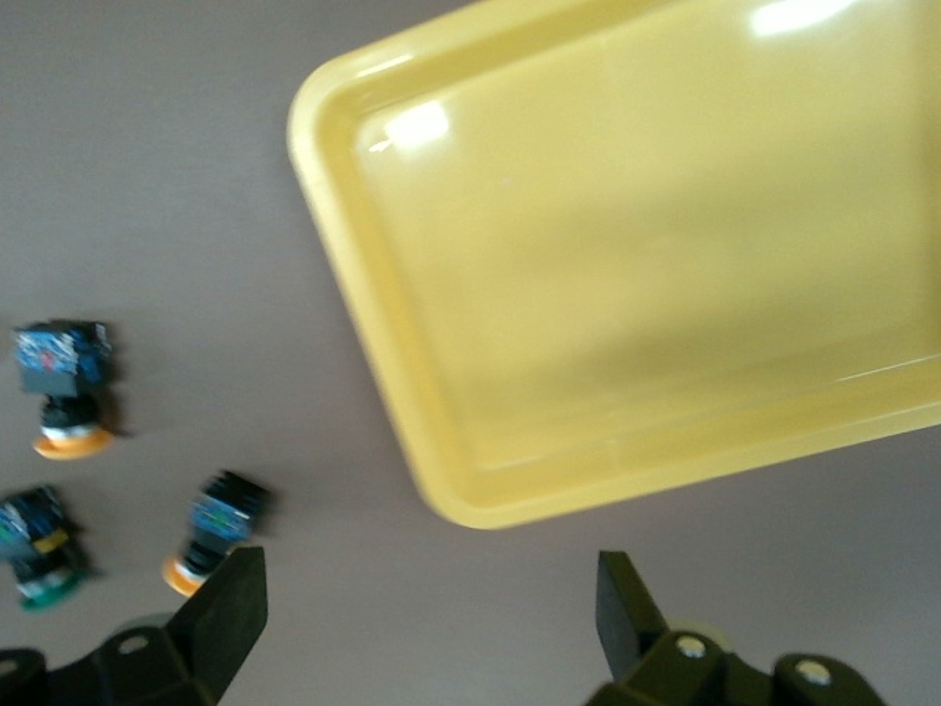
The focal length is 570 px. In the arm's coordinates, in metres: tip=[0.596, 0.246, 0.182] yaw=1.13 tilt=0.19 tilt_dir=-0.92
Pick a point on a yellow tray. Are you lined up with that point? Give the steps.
Yellow tray: at (632, 231)
Going straight down, the gripper lands at: (479, 370)
Gap right in the picture ≈ 0.084 m
Gap up in the picture ≈ 0.080 m
Picture right, in the arm's axes = (cos(yaw), sin(yaw)) = (cos(1.13), sin(1.13)) = (0.427, 0.904)
Picture up, in the arm's axes = (-sin(yaw), cos(yaw)) = (-0.904, 0.427)
Move = gap right · picture right + gap up · picture up = 0.084 · (0.427, 0.904) + 0.080 · (-0.904, 0.427) = (-0.036, 0.110) m
Goal = tip + move = (0.596, 0.246) + (-0.036, 0.110) = (0.560, 0.356) m
Length of the move = √((-0.036)² + 0.110²) = 0.116 m
Lined up (within 0.02 m)? 0.116 ≥ 0.02, so no
